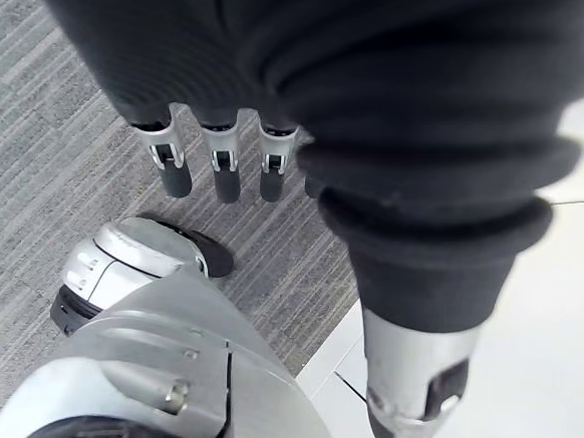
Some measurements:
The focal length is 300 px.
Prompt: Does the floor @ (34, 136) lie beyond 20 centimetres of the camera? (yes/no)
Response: Yes

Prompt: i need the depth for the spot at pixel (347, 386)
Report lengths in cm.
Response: 49.7 centimetres

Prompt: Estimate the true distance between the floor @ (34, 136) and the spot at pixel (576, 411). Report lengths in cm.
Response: 76.5 centimetres

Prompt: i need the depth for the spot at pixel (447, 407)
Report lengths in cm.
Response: 8.4 centimetres

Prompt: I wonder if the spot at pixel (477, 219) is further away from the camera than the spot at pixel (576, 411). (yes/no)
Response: No

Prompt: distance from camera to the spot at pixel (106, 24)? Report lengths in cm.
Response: 7.1 centimetres

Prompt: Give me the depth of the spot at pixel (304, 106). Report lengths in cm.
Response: 6.9 centimetres

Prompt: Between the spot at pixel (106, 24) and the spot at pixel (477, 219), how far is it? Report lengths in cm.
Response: 9.0 centimetres

